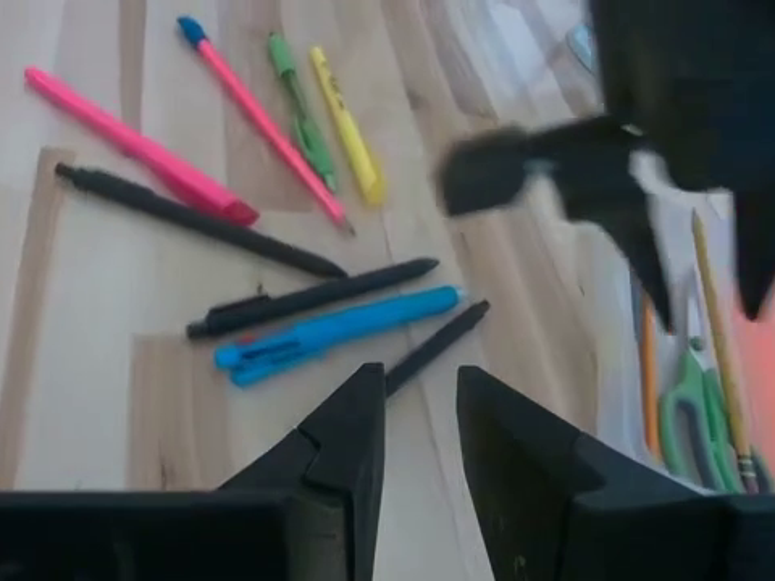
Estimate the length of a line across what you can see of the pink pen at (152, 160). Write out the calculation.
Physical size ≈ 13.5 cm
Opposite edges: (25, 77), (249, 224)
Apparent size = √((249 − 25)² + (224 − 77)²) = 268 px
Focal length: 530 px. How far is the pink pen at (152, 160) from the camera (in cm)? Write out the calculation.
Depth = focal length × physical size ÷ apparent size = 530 × 13.5 ÷ 268 = 26.7 cm
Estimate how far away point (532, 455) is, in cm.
6.8
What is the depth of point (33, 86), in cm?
26.3
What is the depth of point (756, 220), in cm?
18.9
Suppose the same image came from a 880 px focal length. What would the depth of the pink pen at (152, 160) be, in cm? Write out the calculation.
Depth = focal length × physical size ÷ apparent size = 880 × 13.5 ÷ 268 = 44.3 cm
